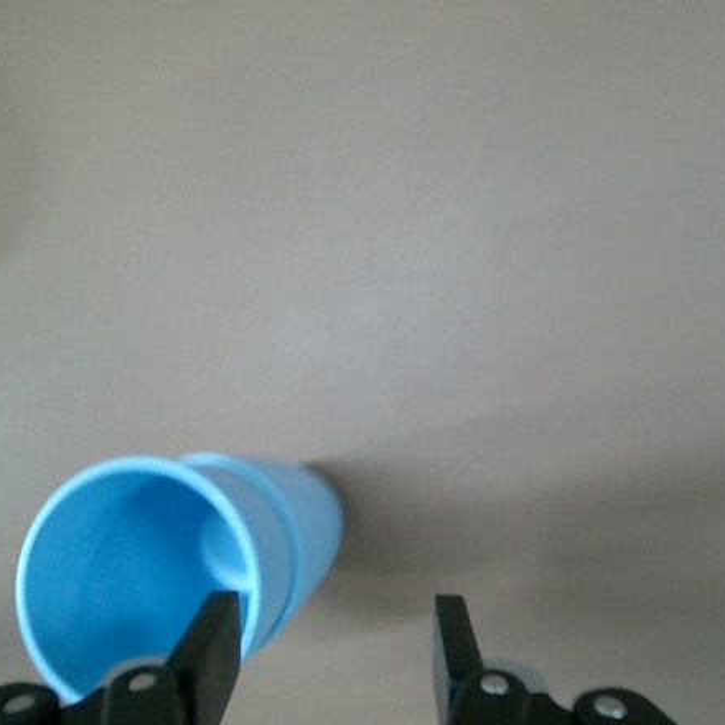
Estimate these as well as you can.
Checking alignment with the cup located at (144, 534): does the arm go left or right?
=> Left, no doubt.
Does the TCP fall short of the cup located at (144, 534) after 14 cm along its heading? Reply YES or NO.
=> NO
